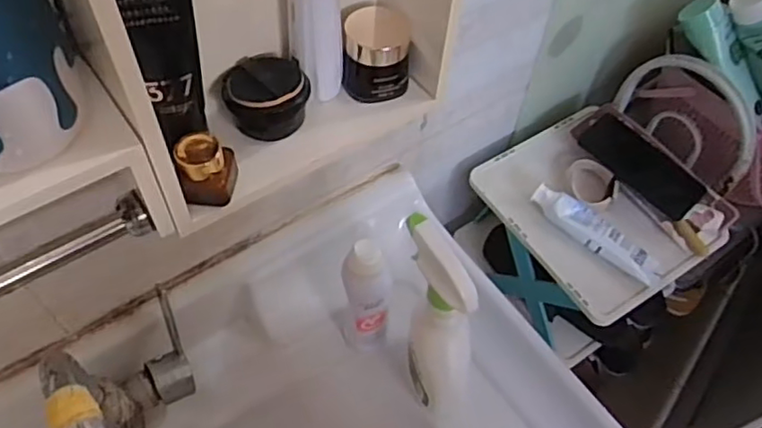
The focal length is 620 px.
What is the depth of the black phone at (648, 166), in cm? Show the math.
Edge pixels: (584, 121), (694, 207)
Actual span across the line of sight ≈ 18.5 cm
Span in the image = √((694 - 584)² + (207 - 121)²) = 140 px
Depth = focal length · actual span / span in the image = 620 · 18.5 / 140 = 81.9 cm
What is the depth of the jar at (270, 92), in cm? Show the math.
Edge pixels: (220, 95), (310, 95)
Actual span across the line of sight ≈ 6.7 cm
Span in the image = 310 - 220 = 90 px
Depth = focal length · actual span / span in the image = 620 · 6.7 / 90 = 46.2 cm
